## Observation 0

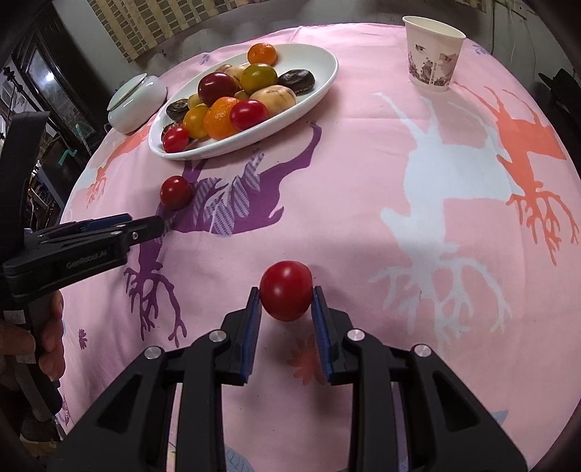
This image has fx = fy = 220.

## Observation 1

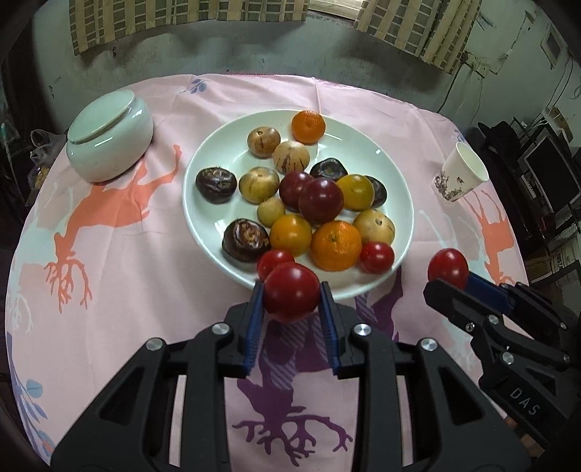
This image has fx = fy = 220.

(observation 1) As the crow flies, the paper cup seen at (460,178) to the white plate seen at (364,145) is 15.1 cm.
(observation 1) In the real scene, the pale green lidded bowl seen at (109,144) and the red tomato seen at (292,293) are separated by 26.3 cm, point to point.
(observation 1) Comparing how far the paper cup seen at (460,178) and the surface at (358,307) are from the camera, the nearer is the surface at (358,307).
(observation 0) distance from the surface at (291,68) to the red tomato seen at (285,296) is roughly 30.5 cm
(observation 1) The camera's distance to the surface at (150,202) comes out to 21.5 cm.
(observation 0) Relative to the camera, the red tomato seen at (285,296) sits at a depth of 10.8 cm.
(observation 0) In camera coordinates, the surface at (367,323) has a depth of 12.0 cm.
